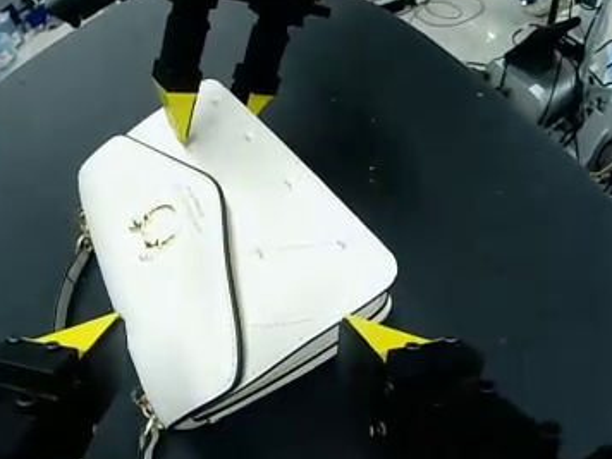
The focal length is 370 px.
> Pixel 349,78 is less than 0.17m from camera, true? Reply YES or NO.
NO
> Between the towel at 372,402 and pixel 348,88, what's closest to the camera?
not in view
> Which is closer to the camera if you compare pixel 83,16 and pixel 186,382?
pixel 186,382
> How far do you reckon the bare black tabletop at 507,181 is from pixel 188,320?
0.238m
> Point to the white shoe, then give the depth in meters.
not in this picture
